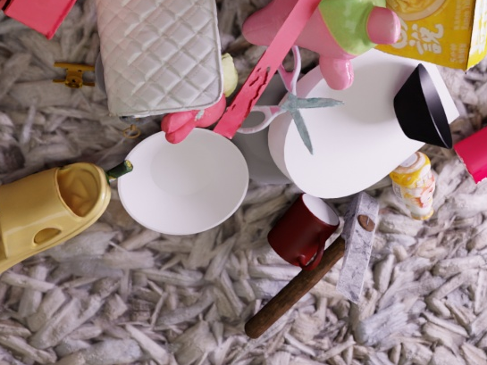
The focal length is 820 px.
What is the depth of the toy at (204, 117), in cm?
105.1
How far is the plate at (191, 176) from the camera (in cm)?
112.9
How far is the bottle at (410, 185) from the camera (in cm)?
122.0
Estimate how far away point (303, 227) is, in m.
1.153
